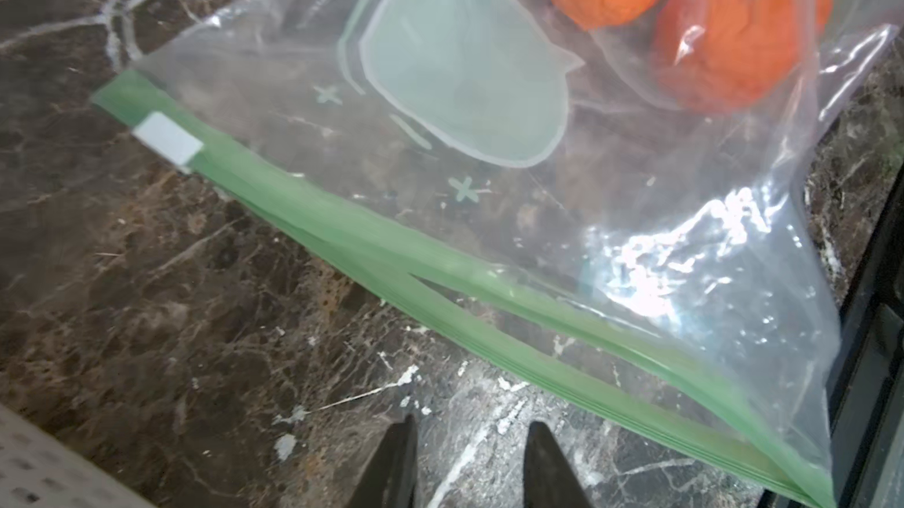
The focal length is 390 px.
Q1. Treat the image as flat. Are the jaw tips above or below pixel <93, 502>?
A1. Above.

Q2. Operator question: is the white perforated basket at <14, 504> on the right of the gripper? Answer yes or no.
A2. No.

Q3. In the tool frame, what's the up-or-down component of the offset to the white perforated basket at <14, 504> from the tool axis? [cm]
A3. 2.8 cm down.

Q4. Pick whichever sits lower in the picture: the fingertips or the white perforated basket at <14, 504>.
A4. The white perforated basket at <14, 504>.

